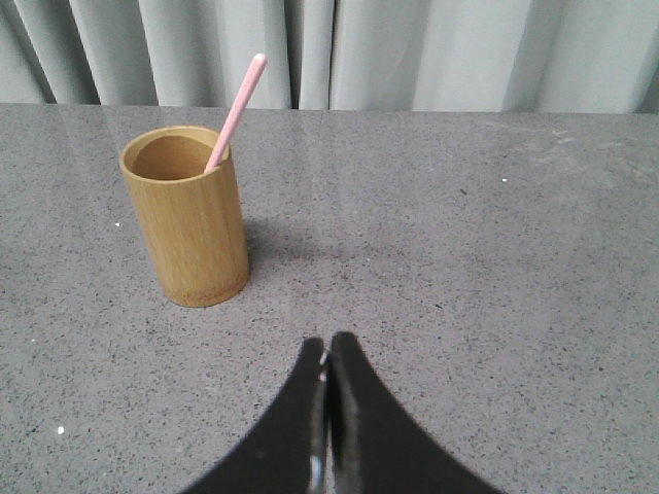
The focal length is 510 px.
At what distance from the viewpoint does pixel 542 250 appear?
1.567 feet

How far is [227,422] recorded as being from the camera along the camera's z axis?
1.144ft

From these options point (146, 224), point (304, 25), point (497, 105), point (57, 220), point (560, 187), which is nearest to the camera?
point (146, 224)

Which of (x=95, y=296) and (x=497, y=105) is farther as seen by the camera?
(x=497, y=105)

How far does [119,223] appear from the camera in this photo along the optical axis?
0.52m

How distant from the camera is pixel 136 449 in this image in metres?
0.34

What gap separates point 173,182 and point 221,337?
133mm

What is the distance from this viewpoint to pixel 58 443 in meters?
0.34

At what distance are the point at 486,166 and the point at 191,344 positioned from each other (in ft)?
1.27

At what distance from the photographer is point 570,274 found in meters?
0.45

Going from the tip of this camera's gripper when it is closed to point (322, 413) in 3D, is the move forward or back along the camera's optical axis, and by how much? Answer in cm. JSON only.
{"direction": "back", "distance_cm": 3.1}

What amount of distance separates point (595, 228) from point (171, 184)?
403mm

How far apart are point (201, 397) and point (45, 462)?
10.2 centimetres

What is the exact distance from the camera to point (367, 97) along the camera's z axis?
69.9 cm

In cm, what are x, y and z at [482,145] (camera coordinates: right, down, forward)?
(19.1, -11.0, 62.3)

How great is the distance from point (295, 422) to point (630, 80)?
740 millimetres

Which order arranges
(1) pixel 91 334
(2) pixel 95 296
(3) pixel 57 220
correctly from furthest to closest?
(3) pixel 57 220 > (2) pixel 95 296 > (1) pixel 91 334

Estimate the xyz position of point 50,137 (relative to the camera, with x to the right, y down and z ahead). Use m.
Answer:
(-0.348, -0.124, 0.647)

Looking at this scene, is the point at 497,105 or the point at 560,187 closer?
the point at 560,187

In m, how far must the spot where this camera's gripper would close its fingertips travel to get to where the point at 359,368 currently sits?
0.02

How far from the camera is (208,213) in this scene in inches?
14.43

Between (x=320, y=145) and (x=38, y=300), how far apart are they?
0.35 meters

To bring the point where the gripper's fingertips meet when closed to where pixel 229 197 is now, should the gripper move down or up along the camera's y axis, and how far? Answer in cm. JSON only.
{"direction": "up", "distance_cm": 6.0}

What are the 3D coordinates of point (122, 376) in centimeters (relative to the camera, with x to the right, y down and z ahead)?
(-15.1, 10.4, 37.7)

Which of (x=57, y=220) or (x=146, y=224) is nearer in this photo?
(x=146, y=224)

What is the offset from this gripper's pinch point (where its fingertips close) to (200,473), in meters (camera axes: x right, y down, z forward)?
(-0.082, 0.119, 0.206)

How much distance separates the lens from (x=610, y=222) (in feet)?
1.67
